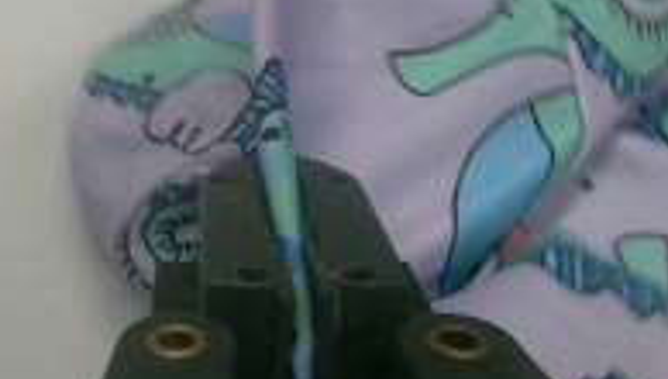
viewer distance to the cloth near 501,60	15.8 cm
the surface at 349,108 depth	14.2 cm
the surface at 411,149 z-depth	14.0 cm
the surface at 321,218 distance from lens	9.4 cm
the surface at 439,94 camera range	14.9 cm
farther target (the surface at 624,67, the surface at 466,187)	the surface at 624,67
